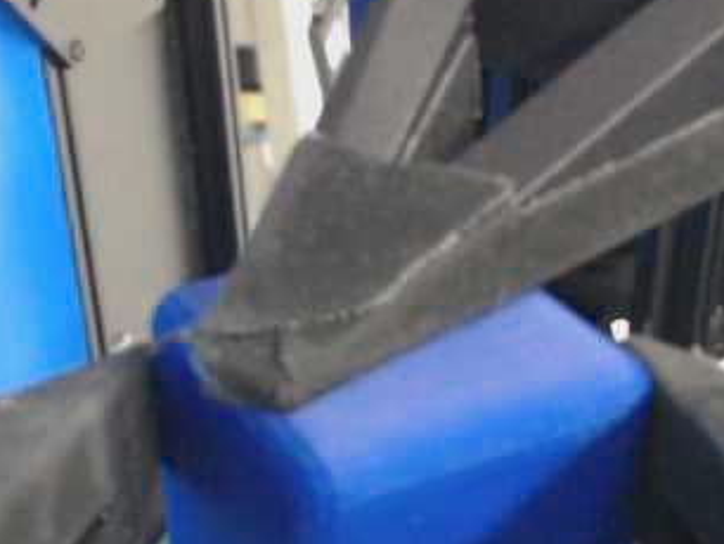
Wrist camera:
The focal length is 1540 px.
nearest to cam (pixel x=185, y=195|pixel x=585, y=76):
pixel x=585, y=76
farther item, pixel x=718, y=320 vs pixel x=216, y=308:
pixel x=718, y=320
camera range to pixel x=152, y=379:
15.5 cm
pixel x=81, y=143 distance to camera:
64.8 cm
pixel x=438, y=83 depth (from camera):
18.0 cm
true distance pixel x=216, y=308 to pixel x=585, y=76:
4.8 cm
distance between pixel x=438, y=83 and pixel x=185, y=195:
59.7 cm
